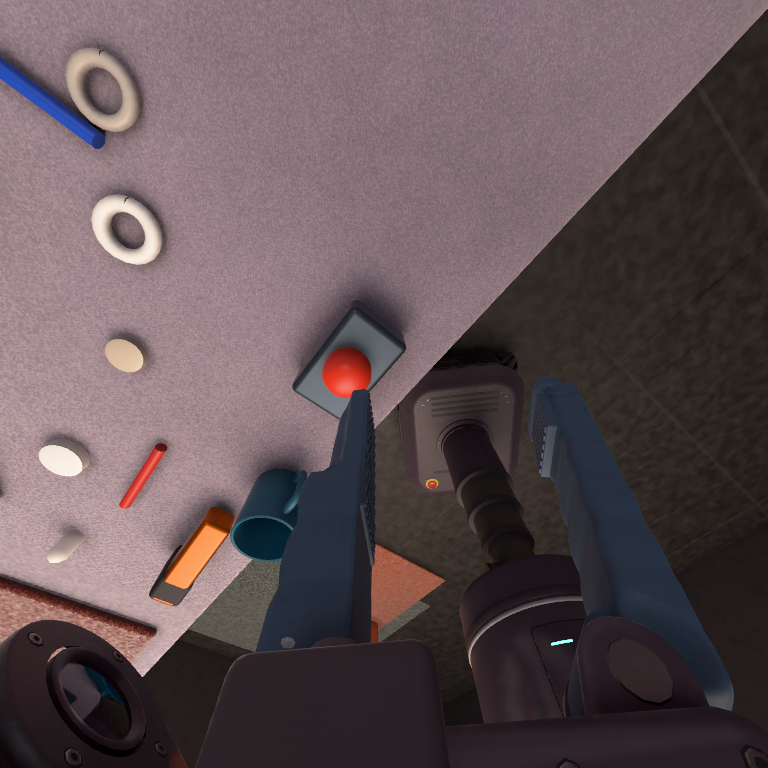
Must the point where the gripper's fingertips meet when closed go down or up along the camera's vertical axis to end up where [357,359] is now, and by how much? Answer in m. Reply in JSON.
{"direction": "up", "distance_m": 0.045}

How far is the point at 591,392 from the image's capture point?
4.248ft

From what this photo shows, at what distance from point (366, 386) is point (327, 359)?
0.052 metres

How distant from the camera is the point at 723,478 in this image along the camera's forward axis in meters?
1.520

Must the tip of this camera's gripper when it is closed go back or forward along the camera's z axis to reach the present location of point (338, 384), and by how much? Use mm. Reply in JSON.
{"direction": "forward", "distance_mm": 149}

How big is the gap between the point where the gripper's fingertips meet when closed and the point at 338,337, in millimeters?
181

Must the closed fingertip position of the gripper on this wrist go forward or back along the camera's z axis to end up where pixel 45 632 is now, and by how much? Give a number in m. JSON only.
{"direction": "back", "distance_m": 0.137}

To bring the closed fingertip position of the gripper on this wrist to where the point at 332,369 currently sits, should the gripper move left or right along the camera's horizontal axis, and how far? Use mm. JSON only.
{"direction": "left", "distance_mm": 48}

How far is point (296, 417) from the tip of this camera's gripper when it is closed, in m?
0.290

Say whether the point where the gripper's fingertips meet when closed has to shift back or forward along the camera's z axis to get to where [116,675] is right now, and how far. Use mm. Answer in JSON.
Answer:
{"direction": "back", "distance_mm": 130}

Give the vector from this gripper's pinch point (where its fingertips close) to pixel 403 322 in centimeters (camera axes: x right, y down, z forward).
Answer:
(3.1, -9.5, 20.7)

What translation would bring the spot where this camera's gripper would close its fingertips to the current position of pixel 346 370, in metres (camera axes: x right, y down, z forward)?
(-0.033, -0.033, 0.143)

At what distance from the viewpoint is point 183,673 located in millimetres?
1866

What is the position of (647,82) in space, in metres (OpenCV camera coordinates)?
(0.253, -0.289, 0.314)

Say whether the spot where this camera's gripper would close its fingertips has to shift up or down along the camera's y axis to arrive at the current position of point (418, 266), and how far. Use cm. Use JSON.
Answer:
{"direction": "up", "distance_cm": 15.5}

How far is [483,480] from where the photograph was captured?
879mm

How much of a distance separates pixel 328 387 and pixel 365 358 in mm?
52

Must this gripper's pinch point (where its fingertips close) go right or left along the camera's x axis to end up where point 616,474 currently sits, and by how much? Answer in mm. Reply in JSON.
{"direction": "right", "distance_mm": 89}

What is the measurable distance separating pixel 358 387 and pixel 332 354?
0.047 meters

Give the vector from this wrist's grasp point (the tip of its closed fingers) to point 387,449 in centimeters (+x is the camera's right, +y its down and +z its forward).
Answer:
(2.2, 25.9, 118.4)
